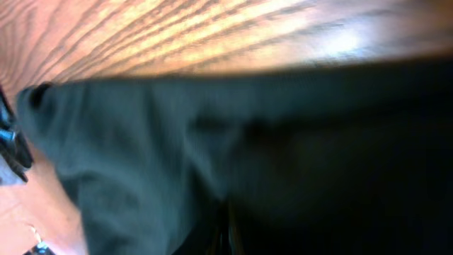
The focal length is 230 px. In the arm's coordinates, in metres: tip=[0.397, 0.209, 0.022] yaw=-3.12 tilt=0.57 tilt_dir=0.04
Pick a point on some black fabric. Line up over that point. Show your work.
Black fabric: pixel (316, 146)
Going straight down, the gripper lands at: (243, 188)
Gap right in the picture: about 0.027 m
Gap up in the picture: about 0.027 m
Picture right, in the arm's axes = (cos(yaw), sin(yaw)) = (cos(-3.12), sin(-3.12)) = (-1.000, -0.022)
Picture up, in the arm's axes = (-sin(yaw), cos(yaw)) = (0.022, -1.000)
Move = gap right * picture right + gap up * picture up = 0.027 * (-1.000, -0.022) + 0.027 * (0.022, -1.000) = (-0.026, -0.028) m
Goal = tip + move = (0.397, 0.209) + (-0.026, -0.028) = (0.371, 0.181) m
Distance to move = sqrt((-0.026)^2 + (-0.028)^2) = 0.038 m
Lined up to begin with (within 0.02 m)? 0.038 >= 0.02, so no
